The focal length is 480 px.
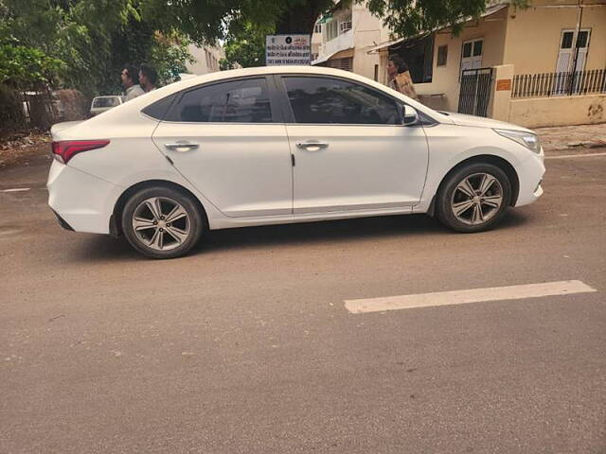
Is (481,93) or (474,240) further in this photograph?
(481,93)

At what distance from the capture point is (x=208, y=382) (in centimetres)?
257

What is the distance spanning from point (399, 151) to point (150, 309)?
2.55 metres

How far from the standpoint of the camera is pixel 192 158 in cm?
414

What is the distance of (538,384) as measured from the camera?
2.44 m

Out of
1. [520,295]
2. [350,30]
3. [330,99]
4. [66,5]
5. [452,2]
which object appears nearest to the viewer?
[520,295]

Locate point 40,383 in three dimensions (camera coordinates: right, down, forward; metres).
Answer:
(-1.43, 0.85, 2.61)

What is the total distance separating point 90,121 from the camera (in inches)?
164

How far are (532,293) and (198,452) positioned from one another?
8.22 ft

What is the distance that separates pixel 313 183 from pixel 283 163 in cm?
33

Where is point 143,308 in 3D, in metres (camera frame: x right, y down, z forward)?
(-1.13, 0.58, 3.40)

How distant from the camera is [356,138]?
4.32m

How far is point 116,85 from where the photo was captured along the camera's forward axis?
2392 centimetres

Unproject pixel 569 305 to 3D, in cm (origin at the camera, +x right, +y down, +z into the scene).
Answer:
(178, 52, 321)

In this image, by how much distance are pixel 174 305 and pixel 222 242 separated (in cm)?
143

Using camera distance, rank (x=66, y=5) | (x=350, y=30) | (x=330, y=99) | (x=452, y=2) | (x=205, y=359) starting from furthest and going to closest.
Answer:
(x=350, y=30) > (x=66, y=5) > (x=452, y=2) > (x=330, y=99) > (x=205, y=359)

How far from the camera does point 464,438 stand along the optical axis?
211 cm

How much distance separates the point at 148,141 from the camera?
409cm

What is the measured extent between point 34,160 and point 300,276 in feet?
30.9

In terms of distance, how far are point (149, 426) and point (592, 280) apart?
10.5 feet

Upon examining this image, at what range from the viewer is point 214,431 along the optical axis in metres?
2.21

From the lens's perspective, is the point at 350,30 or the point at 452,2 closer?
the point at 452,2

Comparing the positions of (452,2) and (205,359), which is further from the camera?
(452,2)
